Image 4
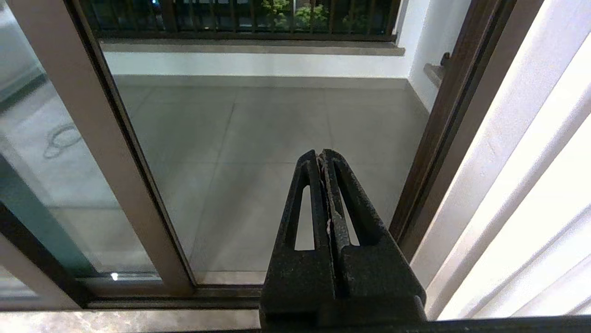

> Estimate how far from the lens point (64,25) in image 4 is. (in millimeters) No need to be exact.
486
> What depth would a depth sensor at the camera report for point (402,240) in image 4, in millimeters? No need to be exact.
855
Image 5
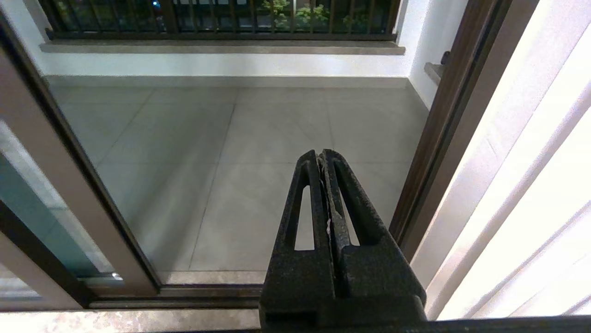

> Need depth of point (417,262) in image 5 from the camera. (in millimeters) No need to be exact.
857
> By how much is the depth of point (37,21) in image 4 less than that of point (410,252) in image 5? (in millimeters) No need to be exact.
378
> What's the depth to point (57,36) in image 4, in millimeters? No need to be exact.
497
